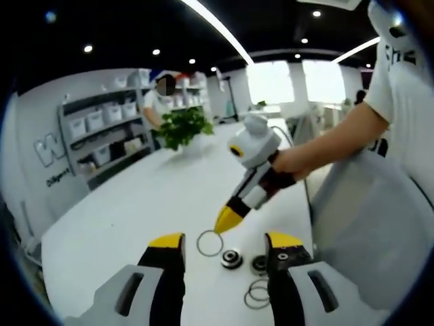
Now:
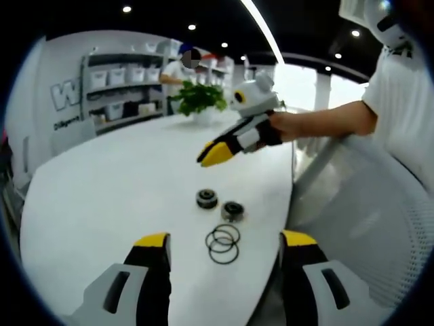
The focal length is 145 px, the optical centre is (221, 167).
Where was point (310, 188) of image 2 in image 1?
[328, 211]
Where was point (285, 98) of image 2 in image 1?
[263, 97]
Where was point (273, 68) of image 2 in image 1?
[245, 70]
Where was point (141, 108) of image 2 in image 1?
[127, 146]
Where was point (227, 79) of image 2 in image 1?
[203, 94]
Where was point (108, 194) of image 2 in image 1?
hidden
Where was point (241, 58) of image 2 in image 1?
[212, 69]
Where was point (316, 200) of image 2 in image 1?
[336, 224]
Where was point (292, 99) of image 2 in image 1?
[271, 96]
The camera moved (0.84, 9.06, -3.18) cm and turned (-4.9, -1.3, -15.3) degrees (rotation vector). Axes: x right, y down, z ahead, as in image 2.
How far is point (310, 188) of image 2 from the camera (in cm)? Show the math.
Same point in image 1: (328, 211)
Lens distortion: too large to triangulate
Depth ≈ 28.7 cm
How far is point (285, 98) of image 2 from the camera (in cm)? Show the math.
Same point in image 1: (263, 97)
Lens distortion: too large to triangulate
Depth ≈ 431.1 cm
